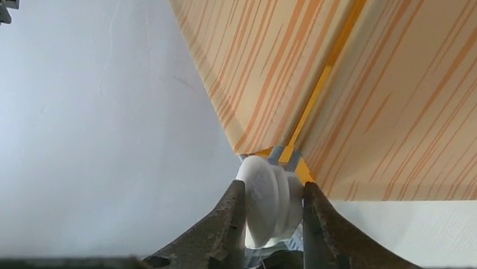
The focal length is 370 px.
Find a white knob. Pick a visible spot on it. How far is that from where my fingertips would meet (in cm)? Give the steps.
Where the fingertips would meet: pixel (276, 188), depth ~ 14.9 cm
White knob: pixel (264, 213), depth ~ 13.1 cm
Forward = object depth - fingertip depth = 13.1 - 14.9 = -1.8 cm
Right of the fingertips ~ -0.4 cm
Down from the fingertips ~ 0.7 cm
Straight-line distance = sqrt(forward**2 + right**2 + down**2) = sqrt((-1.8)**2 + (-0.4)**2 + 0.7**2) = 2.0 cm
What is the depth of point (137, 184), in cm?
67.4
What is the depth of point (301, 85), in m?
0.130
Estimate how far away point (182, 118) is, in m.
0.656
